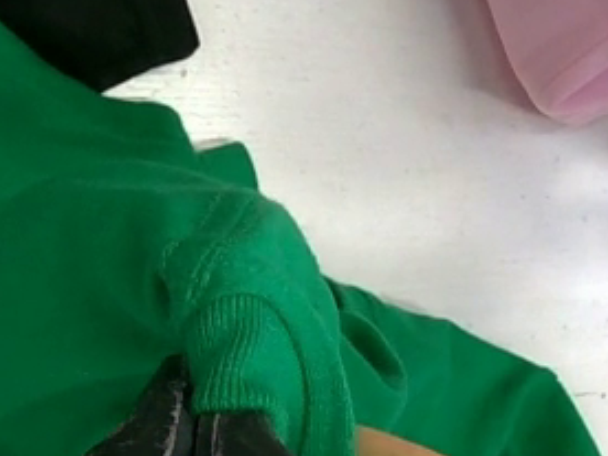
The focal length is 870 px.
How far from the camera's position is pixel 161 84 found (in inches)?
12.30

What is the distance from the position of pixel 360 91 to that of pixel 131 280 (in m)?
0.213

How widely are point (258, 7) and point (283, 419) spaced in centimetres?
23.8

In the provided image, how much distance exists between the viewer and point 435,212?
36.7cm

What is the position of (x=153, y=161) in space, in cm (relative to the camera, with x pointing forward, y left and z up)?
(28.1, 4.9, 2.1)

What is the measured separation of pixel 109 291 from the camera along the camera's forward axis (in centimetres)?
15.8

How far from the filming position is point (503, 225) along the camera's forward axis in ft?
1.259

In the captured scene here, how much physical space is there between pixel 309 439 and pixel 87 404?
6.1cm

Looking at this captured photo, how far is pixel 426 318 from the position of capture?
34.7cm

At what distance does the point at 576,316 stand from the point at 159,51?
228 millimetres

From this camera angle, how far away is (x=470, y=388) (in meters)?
0.348

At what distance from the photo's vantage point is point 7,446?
0.598ft

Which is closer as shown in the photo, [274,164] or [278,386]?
[278,386]

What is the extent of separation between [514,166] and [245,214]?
268mm

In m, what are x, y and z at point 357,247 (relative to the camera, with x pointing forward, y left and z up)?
(0.350, -0.021, -0.008)

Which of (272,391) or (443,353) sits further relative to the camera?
(443,353)

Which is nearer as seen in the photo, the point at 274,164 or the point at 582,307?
the point at 274,164

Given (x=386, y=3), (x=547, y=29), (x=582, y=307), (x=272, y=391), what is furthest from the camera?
(x=582, y=307)

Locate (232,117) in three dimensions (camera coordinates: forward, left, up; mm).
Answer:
(325, 27, 41)

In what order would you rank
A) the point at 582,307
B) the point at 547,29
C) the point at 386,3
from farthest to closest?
the point at 582,307, the point at 386,3, the point at 547,29

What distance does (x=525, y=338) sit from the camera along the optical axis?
391 mm

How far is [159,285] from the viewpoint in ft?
0.480

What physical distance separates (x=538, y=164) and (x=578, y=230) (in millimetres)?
38
